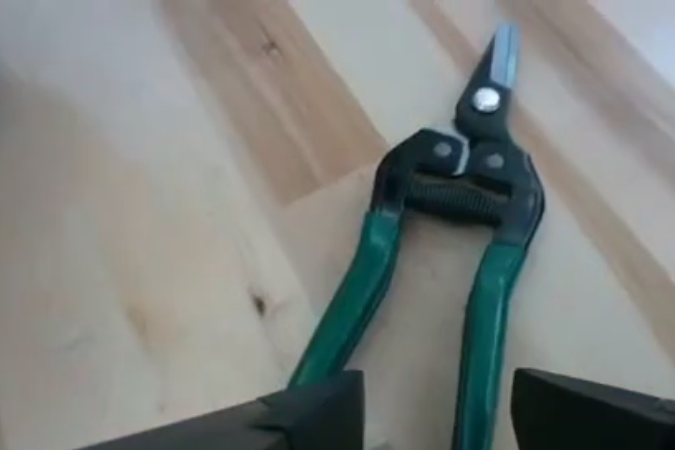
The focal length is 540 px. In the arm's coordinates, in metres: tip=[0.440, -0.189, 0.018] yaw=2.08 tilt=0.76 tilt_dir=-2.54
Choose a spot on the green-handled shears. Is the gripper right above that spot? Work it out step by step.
Green-handled shears: at (483, 338)
Where the gripper would land: (442, 422)
Gap right in the picture ≈ 0.010 m
Gap up in the picture ≈ 0.018 m
Picture right, in the arm's axes = (cos(yaw), sin(yaw)) = (cos(2.08), sin(2.08)) = (-0.487, 0.873)
Picture up, in the arm's axes = (-sin(yaw), cos(yaw)) = (-0.873, -0.487)
Move = gap right * picture right + gap up * picture up = 0.010 * (-0.487, 0.873) + 0.018 * (-0.873, -0.487) = (-0.021, 0.000) m
Target = tip + move = (0.440, -0.189) + (-0.021, 0.000) = (0.419, -0.189) m
Distance to move = sqrt((-0.021)^2 + 0.000^2) = 0.021 m
Lined up (within 0.02 m)? 0.021 >= 0.02, so no
